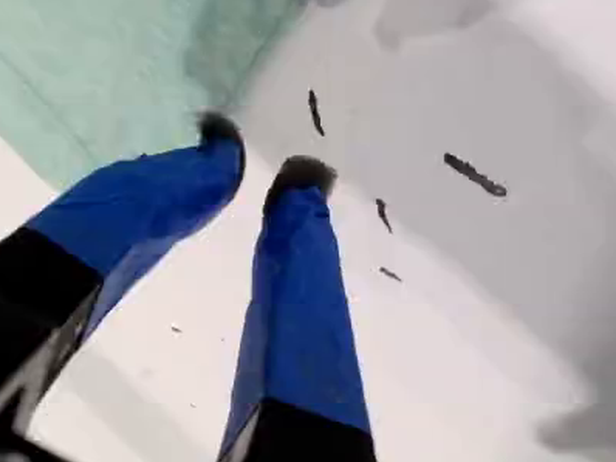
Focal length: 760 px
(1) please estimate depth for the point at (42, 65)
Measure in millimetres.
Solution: I'd estimate 237 mm.
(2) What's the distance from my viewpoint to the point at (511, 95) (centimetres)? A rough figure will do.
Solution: The depth is 18 cm.
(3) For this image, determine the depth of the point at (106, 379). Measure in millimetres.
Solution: Depth: 302 mm.
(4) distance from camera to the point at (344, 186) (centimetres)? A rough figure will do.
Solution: 21 cm, roughly.
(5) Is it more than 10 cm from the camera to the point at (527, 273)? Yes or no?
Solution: yes
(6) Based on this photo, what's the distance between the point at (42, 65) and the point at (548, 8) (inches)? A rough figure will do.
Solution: Roughly 6 in in a straight line.
